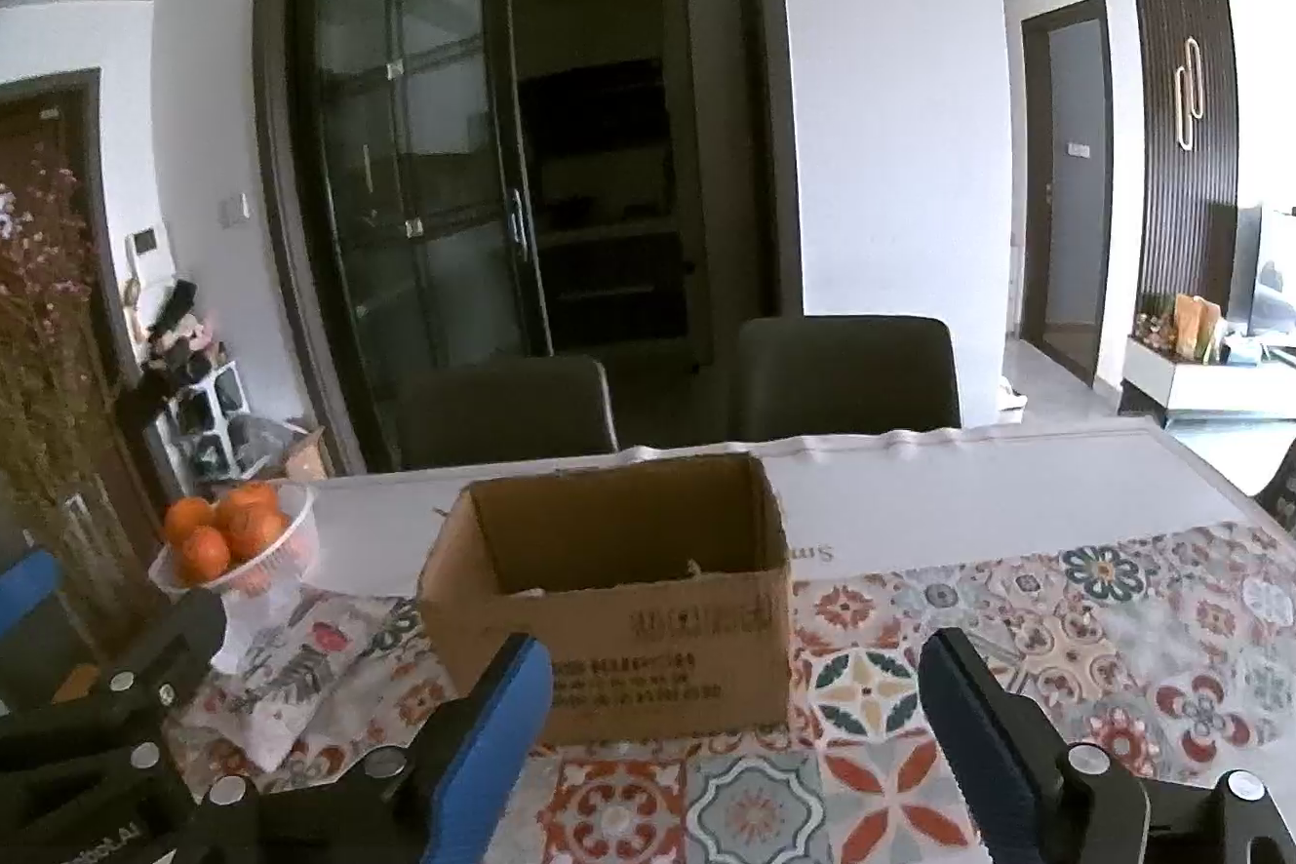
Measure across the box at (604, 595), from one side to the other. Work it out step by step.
Physical size ≈ 20.6 cm
Edges: (590, 468), (620, 741)
Size in the image = √((620 − 590)² + (741 − 468)²) = 275 px
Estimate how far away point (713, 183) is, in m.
1.578
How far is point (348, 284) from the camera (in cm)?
154.3
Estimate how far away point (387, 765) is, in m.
0.069
